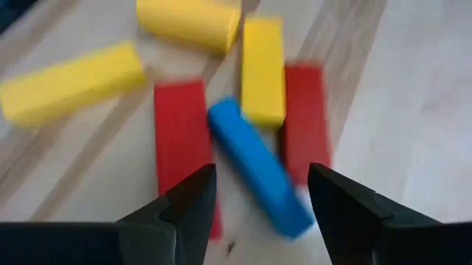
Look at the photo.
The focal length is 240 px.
### What's the forward offset of the blue block located at <254, 165> from the fingertips along the tool axis?
1.0 centimeters

### Looking at the image, how far left or right of the fingertips is the blue block located at <254, 165>?
0.3 centimeters left

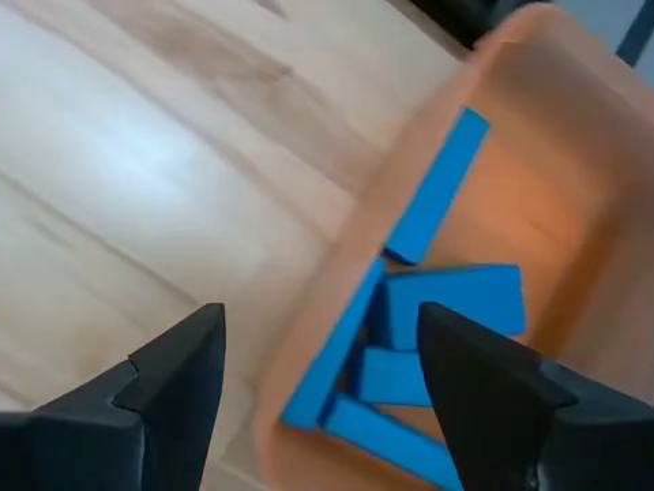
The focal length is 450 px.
### What's the forward offset of the orange tray located at <578, 205> from the fingertips along the tool axis?
12.8 centimeters

### Looking at the image, how far left or right of the fingertips is the orange tray located at <578, 205>?
14.7 centimeters right

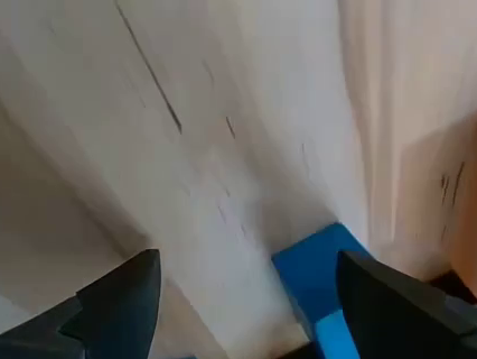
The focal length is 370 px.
### What's the forward offset of the blue block located at <318, 279> from the fingertips along the tool axis?
1.0 centimeters

### Looking at the image, how far left or right of the fingertips is the blue block located at <318, 279>?
2.5 centimeters right

